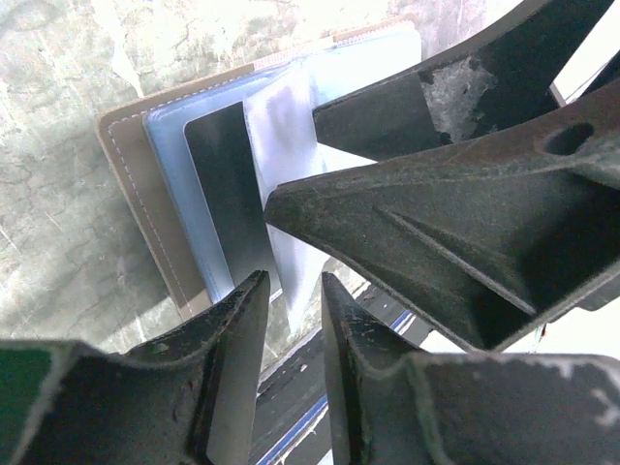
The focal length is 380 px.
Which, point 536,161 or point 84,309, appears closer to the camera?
point 536,161

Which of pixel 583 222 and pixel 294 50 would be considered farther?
pixel 294 50

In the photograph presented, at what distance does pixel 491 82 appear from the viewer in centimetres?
13.6

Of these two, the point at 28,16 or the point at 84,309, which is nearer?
the point at 28,16

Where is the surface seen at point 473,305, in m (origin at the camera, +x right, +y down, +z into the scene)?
(0.049, 0.021, 0.113)

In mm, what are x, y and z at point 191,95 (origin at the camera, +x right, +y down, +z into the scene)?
(-38, -45, 121)

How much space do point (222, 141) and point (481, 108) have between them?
0.097 m

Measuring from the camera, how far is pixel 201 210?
0.427ft

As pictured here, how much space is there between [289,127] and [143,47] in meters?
0.051

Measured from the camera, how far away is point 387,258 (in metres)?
0.114

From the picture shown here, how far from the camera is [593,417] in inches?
1.27

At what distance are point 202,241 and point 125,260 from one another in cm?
2.7

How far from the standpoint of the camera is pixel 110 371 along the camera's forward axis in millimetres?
40

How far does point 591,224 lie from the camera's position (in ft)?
0.286

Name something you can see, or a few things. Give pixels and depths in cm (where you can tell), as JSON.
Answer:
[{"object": "black credit card", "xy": [226, 195], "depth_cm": 13.5}, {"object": "clear leaf", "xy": [281, 137]}]

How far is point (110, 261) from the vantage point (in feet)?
0.421

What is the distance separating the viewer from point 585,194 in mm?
85

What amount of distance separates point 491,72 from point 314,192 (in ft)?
0.270
